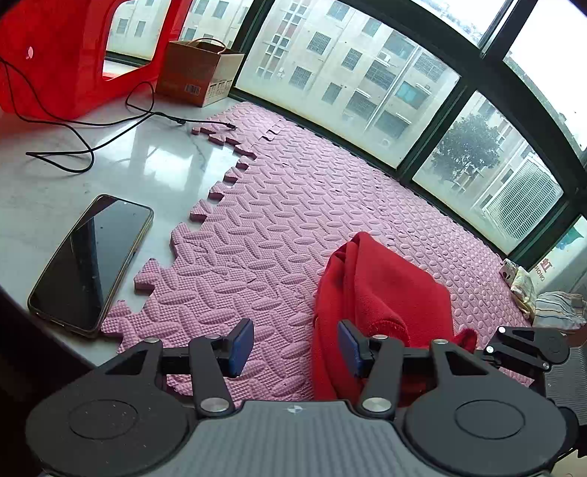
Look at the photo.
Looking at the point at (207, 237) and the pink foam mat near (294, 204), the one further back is the pink foam mat near (294, 204).
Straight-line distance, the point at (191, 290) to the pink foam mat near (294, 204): 23.3 cm.
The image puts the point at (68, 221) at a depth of 22.8 cm.
